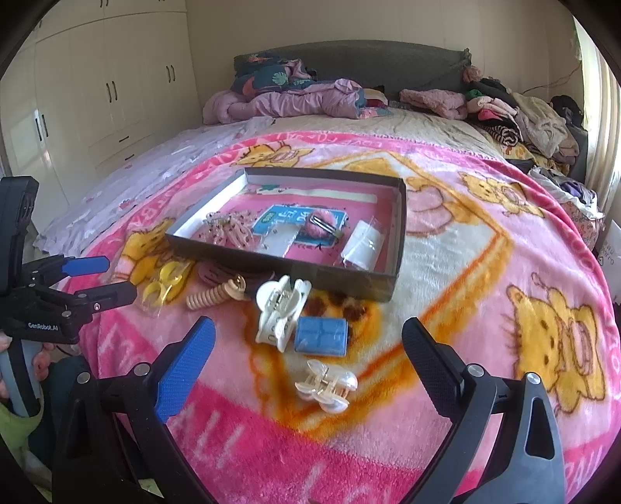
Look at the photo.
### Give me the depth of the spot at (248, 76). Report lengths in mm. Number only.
1198

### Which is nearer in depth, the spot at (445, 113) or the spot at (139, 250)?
spot at (139, 250)

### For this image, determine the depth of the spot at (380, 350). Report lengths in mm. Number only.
192

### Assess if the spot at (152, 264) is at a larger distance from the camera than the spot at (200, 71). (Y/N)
N.

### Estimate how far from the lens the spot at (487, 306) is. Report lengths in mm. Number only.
197

